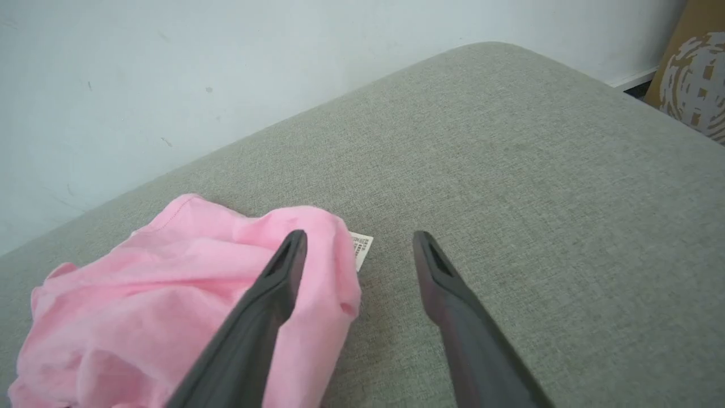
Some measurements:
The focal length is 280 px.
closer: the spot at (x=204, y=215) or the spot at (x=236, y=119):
spot at (x=204, y=215)
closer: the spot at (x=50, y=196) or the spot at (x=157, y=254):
spot at (x=157, y=254)
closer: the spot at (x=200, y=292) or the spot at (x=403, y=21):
spot at (x=200, y=292)
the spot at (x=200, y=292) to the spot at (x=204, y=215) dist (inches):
3.7
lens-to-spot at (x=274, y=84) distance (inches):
18.5
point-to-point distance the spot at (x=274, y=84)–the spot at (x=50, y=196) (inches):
19.2
